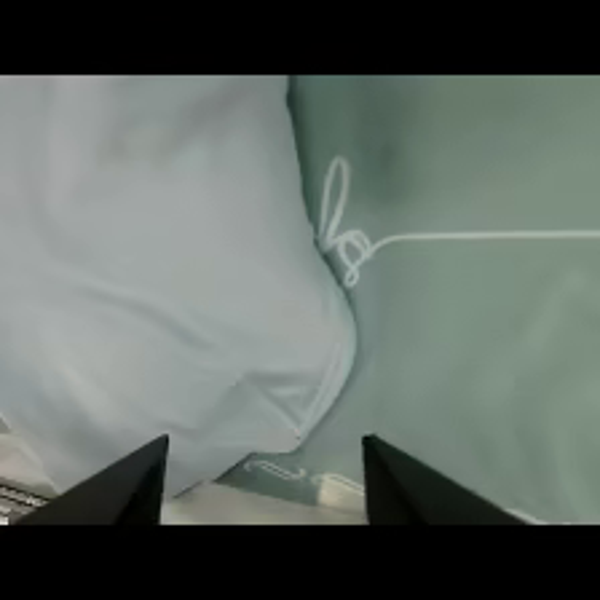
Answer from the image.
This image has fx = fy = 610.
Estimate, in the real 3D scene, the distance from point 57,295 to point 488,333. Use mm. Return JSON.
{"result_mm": 210}
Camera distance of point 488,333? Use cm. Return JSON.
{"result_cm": 20.3}
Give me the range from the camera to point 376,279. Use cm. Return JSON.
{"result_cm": 21.5}
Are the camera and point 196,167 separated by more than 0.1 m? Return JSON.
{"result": true}
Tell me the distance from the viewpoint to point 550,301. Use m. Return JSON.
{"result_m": 0.188}
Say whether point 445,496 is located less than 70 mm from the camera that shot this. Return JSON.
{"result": false}
